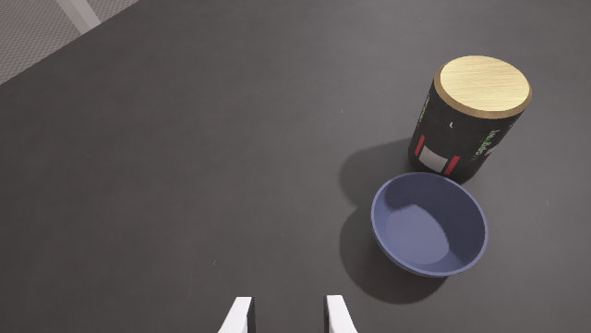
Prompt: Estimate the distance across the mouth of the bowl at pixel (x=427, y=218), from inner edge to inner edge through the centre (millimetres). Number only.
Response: 91

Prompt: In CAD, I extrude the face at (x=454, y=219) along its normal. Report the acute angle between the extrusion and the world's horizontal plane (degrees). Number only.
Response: 41

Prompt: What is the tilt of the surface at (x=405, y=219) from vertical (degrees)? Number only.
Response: 90

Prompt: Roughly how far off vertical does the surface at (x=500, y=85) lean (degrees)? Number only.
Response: 90

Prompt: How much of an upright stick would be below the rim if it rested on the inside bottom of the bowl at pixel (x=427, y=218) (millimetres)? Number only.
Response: 33

